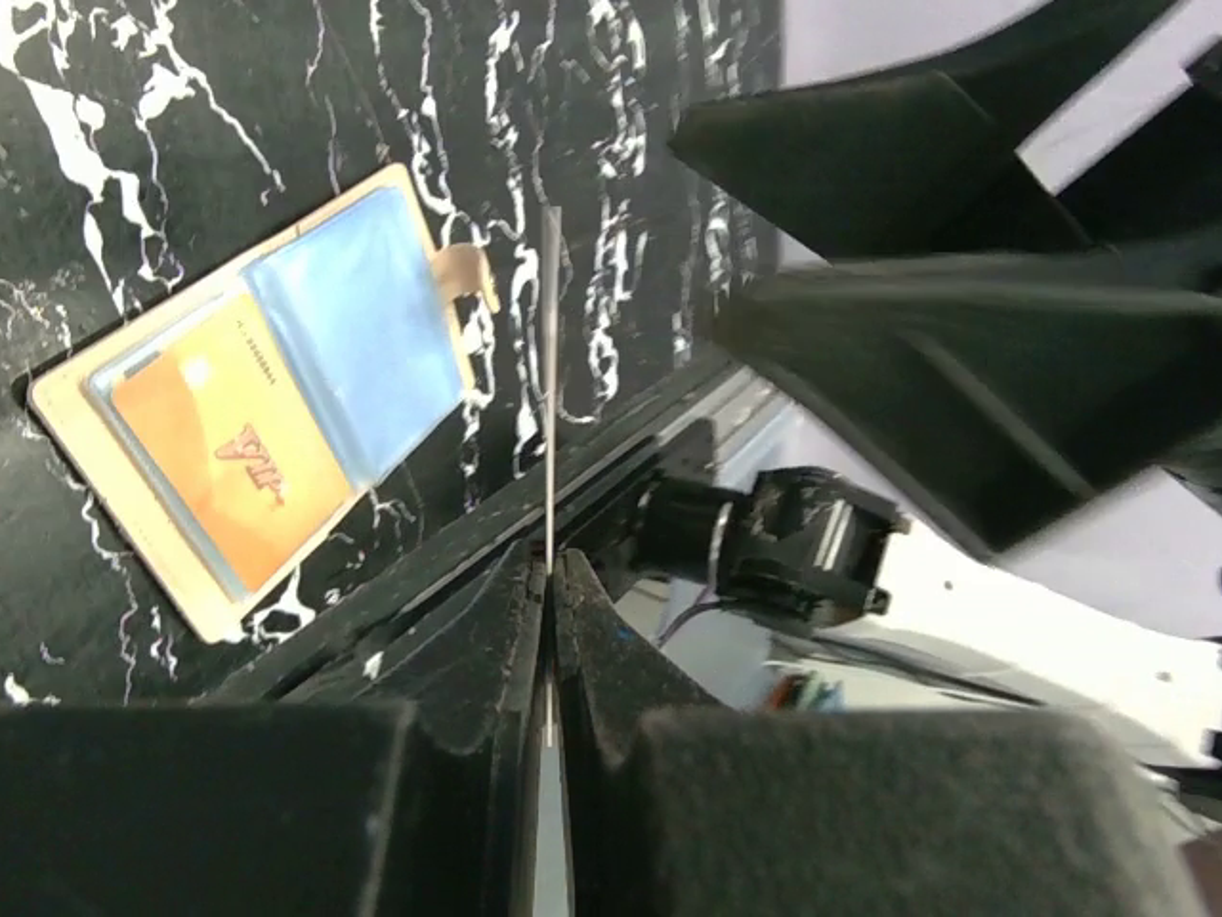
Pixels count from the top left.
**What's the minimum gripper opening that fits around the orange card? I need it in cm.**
About 5.3 cm.

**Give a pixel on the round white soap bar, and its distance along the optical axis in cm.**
Can't see any round white soap bar.

